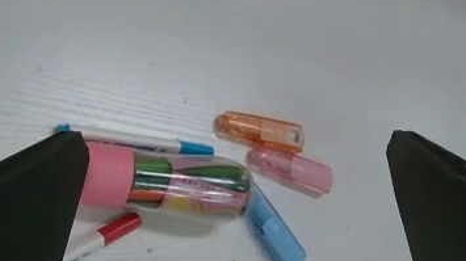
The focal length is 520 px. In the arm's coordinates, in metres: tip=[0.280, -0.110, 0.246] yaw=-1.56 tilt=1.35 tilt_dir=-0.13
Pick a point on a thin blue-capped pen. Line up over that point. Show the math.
Thin blue-capped pen: at (137, 140)
Spot straight below the gripper: (46, 238)
Gap right in the image ≈ 0.054 m
Gap up in the image ≈ 0.074 m
Image right, in the arm's axes = (cos(yaw), sin(yaw)) = (cos(-1.56), sin(-1.56)) = (0.011, -1.000)
Image up, in the arm's axes = (-sin(yaw), cos(yaw)) = (1.000, 0.011)
Move = gap right * image right + gap up * image up = 0.054 * (0.011, -1.000) + 0.074 * (1.000, 0.011) = (0.075, -0.053) m
New position = tip + move = (0.280, -0.110) + (0.075, -0.053) = (0.355, -0.163) m
Distance to move = sqrt(0.075^2 + (-0.053)^2) = 0.092 m
Lined up before the move (within 0.02 m)? 0.092 >= 0.02, so no
